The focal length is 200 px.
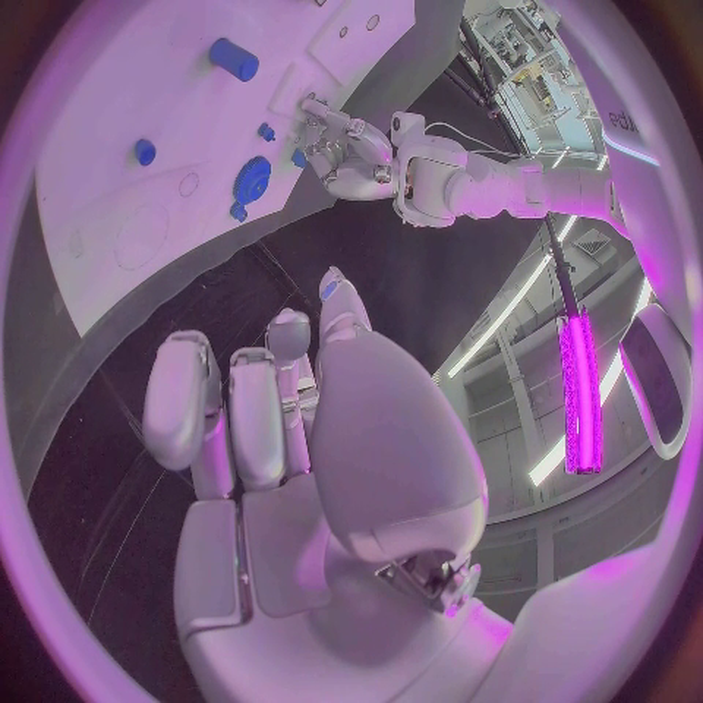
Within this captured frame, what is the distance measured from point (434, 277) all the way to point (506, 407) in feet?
7.363

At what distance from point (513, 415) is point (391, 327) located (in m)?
2.355

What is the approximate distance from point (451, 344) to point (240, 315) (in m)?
1.266

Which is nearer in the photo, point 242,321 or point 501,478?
point 242,321

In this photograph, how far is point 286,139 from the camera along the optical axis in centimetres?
21.1

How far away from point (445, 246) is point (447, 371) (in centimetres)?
156.2

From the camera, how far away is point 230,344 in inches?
27.17

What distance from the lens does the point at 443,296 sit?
1.120 m

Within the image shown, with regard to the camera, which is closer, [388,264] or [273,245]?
[273,245]

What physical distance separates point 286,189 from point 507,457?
3131 millimetres

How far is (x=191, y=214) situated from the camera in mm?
163

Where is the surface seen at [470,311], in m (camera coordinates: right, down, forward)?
(0.842, -0.214, 1.159)

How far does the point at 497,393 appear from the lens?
2.272 metres

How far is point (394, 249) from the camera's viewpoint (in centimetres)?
99.7

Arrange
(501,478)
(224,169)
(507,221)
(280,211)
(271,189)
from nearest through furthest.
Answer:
1. (224,169)
2. (271,189)
3. (280,211)
4. (507,221)
5. (501,478)

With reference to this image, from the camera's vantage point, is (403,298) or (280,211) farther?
(403,298)

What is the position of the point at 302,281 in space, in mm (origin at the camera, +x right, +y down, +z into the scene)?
(-193, -250, 858)

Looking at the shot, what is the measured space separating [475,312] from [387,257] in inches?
27.58

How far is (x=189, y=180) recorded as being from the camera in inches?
5.09

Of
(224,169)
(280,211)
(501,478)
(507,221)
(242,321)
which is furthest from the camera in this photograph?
(501,478)

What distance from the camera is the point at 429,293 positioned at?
1.110 metres

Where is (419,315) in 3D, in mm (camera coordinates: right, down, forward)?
(458, -175, 1159)

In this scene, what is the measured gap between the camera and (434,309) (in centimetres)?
114.9
